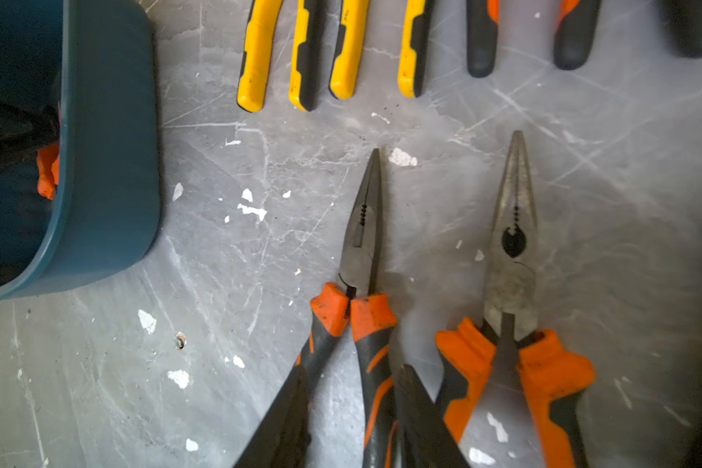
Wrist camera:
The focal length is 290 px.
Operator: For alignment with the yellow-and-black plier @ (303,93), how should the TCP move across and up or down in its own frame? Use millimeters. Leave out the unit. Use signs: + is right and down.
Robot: (-25, -70)
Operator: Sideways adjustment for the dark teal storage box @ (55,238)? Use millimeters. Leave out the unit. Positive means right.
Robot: -154
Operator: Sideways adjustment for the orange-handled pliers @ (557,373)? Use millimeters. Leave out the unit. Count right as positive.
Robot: +71
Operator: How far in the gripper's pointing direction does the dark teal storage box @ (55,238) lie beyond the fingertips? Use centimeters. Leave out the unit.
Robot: 6.9
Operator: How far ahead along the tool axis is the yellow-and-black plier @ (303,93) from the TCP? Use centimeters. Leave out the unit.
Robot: 11.6
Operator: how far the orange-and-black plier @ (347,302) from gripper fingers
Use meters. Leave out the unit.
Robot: 0.047
